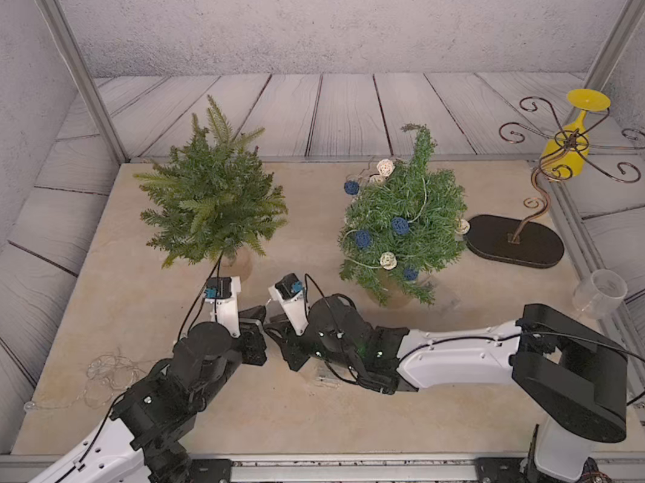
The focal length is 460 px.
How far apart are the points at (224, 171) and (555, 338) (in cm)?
53.0
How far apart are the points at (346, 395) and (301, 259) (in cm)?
30.6
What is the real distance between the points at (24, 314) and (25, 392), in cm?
14.9
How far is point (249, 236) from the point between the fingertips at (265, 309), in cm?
13.0
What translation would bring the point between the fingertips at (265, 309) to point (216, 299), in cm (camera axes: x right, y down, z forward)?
-5.9, -4.4, -11.8
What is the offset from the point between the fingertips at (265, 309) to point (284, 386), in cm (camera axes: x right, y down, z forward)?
2.9, 16.1, 6.3
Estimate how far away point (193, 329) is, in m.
0.60
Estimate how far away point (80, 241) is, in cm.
105.7
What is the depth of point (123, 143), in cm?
123.6
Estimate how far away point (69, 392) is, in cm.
85.2
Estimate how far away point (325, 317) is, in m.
0.65
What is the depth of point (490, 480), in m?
0.74
